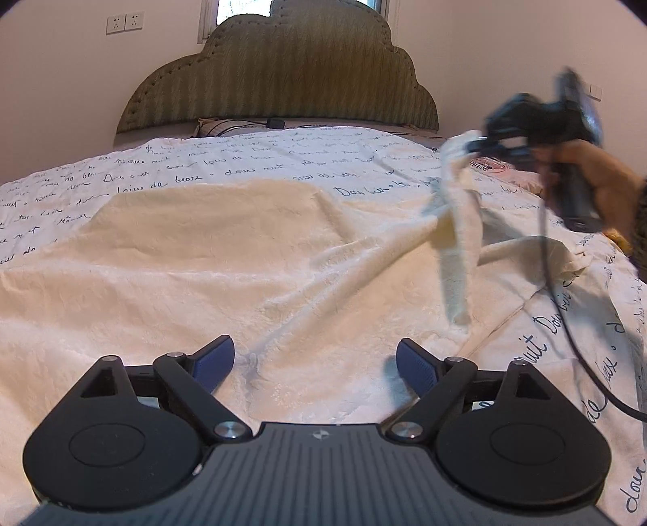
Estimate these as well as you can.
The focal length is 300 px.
Report the depth value at pixel (x=431, y=96). I need it in centimeters. Number only. Answer: 192
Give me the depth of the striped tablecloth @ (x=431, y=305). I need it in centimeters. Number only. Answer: striped tablecloth not visible
Point to any bedspread, then give the depth in centimeters. Answer: (x=251, y=170), 39 cm
I'd like the distance from the camera to pixel (x=269, y=108). I need it in centimeters. Number only. Answer: 136
Where in the image do you see a green padded headboard, and how far from the camera (in centimeters)? Answer: (x=279, y=73), 128 cm
